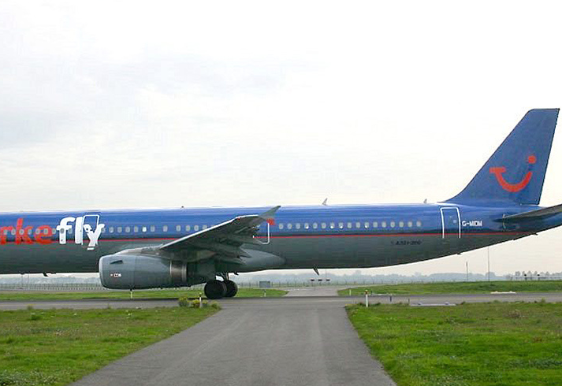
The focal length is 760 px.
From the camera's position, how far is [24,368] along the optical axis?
12376 millimetres

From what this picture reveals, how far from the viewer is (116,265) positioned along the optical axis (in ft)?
97.0

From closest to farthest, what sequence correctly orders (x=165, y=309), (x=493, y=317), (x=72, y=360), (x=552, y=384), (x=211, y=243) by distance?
(x=552, y=384), (x=72, y=360), (x=493, y=317), (x=165, y=309), (x=211, y=243)

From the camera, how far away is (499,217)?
3225cm

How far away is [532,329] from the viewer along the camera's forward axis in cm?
1736

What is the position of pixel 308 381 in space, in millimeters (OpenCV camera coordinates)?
(399, 2735, 11049)

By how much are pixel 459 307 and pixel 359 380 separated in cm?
1445

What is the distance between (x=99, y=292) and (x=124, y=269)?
22.9 m

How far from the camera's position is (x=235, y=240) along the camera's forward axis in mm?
30952

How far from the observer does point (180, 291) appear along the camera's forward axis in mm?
48305

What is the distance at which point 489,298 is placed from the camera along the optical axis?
30976 millimetres

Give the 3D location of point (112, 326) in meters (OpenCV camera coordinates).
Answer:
(-4.48, 3.55, 19.99)

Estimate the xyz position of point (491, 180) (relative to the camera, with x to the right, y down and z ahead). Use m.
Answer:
(9.07, -0.55, 33.67)

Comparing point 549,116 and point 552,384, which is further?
point 549,116

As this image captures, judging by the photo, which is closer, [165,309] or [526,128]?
[165,309]

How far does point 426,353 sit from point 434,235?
18.9 metres

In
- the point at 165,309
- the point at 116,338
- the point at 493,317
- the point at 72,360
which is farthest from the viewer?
the point at 165,309

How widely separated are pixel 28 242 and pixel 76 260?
231 cm

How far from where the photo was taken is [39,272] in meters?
34.1

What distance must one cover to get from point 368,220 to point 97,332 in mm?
16364

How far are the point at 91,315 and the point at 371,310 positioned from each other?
8929 mm

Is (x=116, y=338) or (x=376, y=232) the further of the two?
(x=376, y=232)

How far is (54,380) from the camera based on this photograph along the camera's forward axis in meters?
11.0
